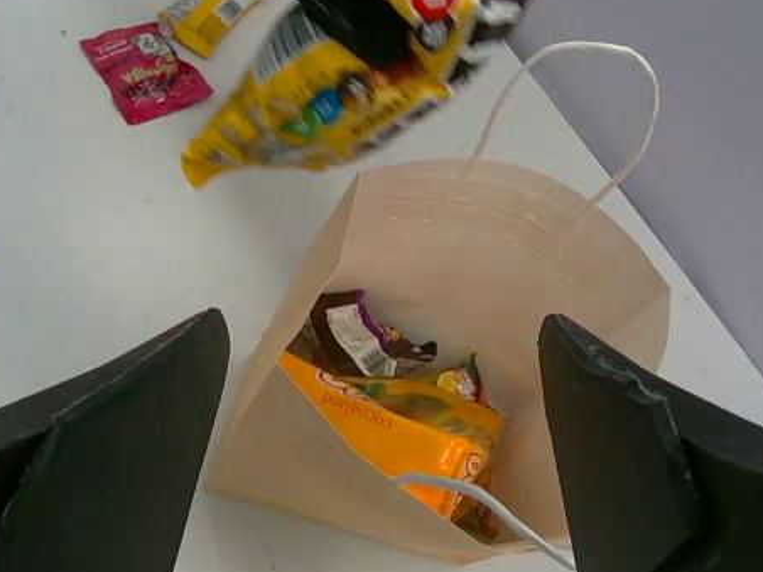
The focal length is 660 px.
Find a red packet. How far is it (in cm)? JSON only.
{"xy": [152, 85], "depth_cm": 62.0}
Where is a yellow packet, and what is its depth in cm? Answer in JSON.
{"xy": [201, 17], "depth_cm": 66.7}
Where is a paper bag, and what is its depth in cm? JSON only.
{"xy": [465, 250], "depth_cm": 42.3}
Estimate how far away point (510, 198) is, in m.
0.386
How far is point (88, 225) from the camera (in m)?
0.541
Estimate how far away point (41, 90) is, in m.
0.584
